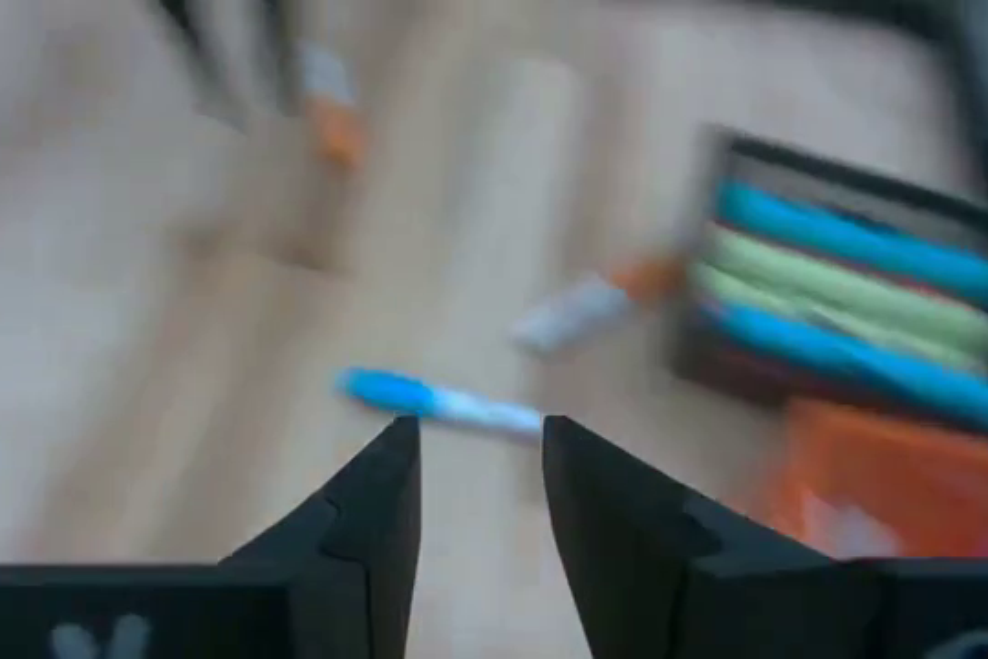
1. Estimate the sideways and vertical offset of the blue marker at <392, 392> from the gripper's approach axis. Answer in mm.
left 24 mm / down 52 mm
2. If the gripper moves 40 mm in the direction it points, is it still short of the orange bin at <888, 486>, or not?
yes
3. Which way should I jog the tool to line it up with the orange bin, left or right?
right
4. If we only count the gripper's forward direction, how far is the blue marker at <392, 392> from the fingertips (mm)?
120 mm
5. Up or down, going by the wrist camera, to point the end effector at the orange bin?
down
